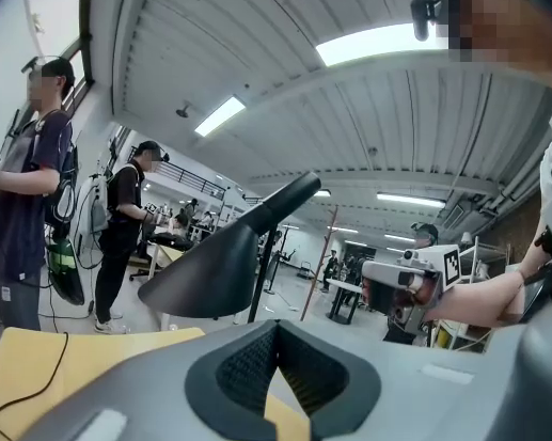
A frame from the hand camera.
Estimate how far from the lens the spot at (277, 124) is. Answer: 235.1 cm.
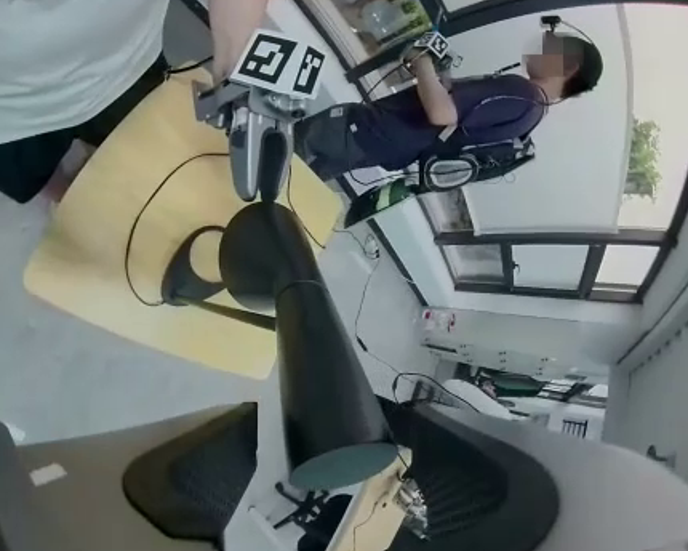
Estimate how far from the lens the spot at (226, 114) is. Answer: 24.7 cm.
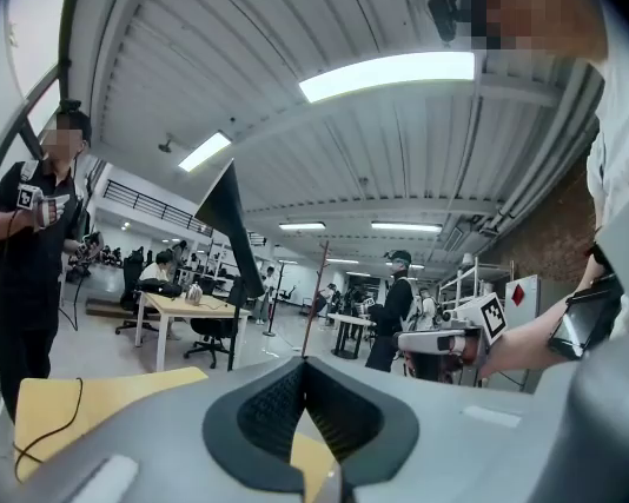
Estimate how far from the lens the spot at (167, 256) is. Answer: 192.9 cm.
